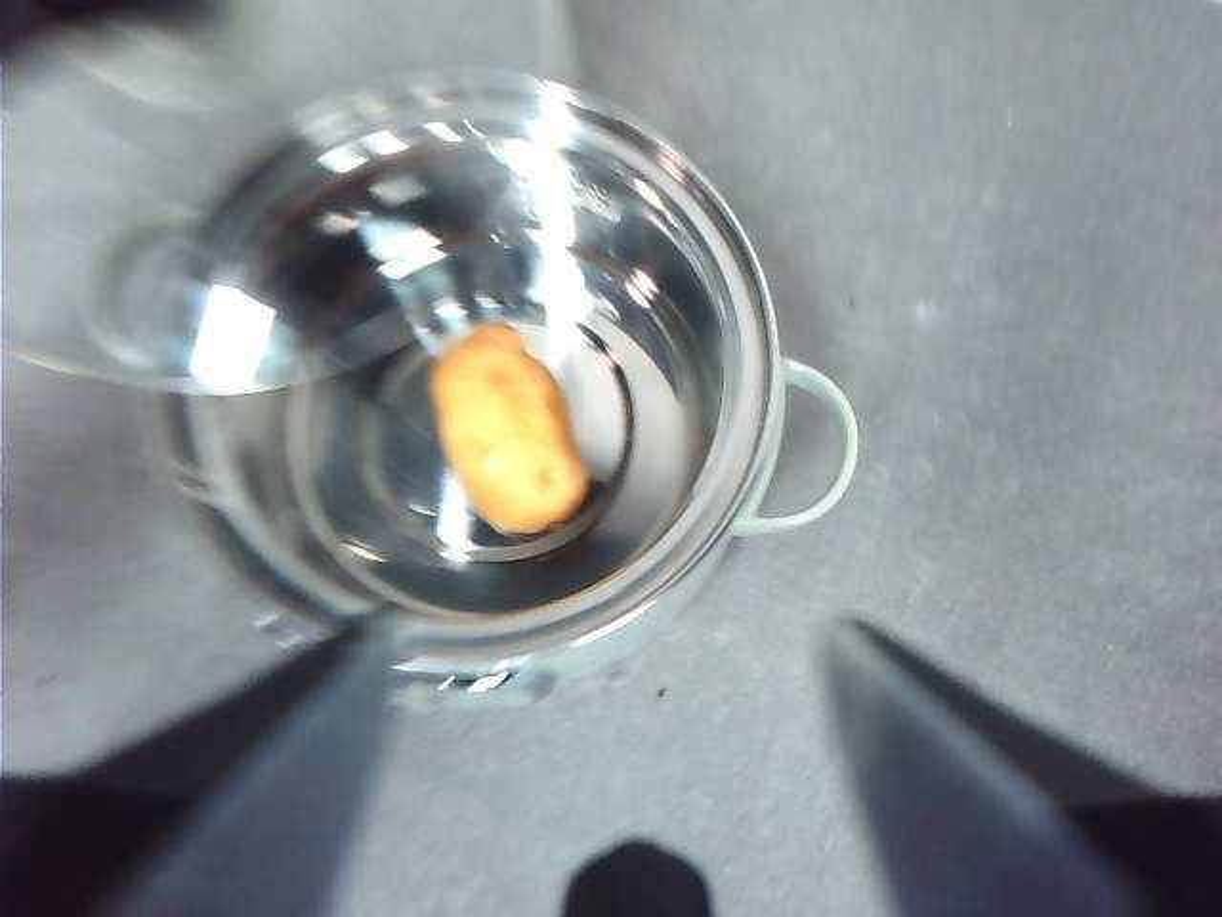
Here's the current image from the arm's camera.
Query: Imagine sliding the pot at column 764, row 383 to where the potato at column 506, row 426 is: how far left/right, up/down and forward/back does it go, by the camera's axes? No need to be exact.
Result: 0.10m to the left / 0.02m down / 0.02m forward.
Query: Is the potato too wide for a 0.095m grip?
Result: No.
